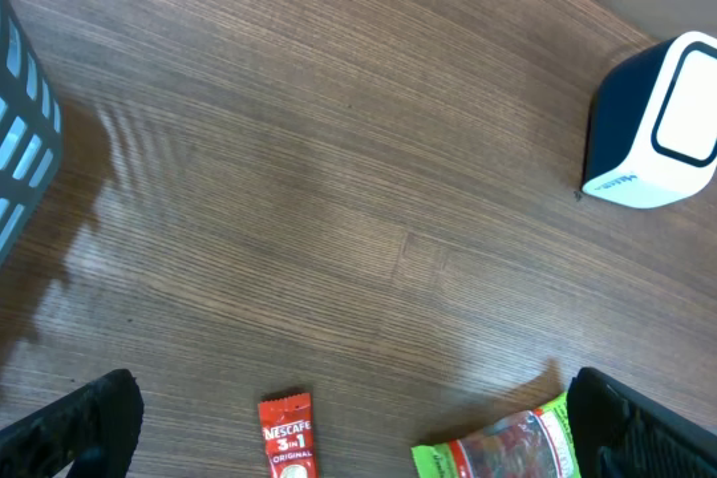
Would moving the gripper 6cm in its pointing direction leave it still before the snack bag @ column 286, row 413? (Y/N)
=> Y
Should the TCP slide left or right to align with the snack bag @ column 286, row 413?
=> Left, I think.
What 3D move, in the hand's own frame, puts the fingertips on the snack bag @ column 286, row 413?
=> Move 4.7cm to the left, 15.6cm down and 13.4cm forward.
